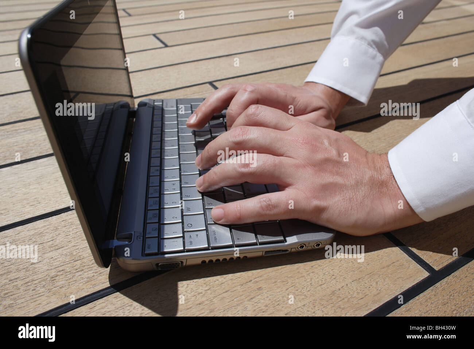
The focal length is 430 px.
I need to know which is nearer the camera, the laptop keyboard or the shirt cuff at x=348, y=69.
the laptop keyboard
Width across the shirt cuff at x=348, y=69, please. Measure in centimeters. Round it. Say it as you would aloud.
nine centimetres
